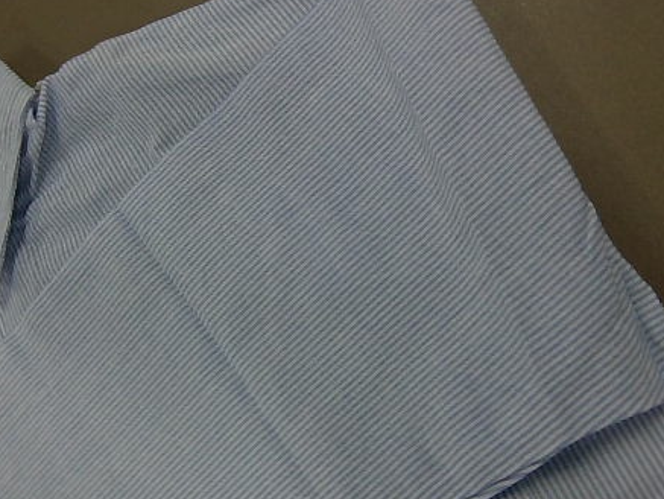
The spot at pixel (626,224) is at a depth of 10.3 inches.
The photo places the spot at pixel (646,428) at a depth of 9.9 inches.
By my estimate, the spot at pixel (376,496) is 10.7 inches from the camera.
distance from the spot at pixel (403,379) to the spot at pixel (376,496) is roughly 1.8 inches
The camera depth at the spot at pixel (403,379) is 10.8 inches.
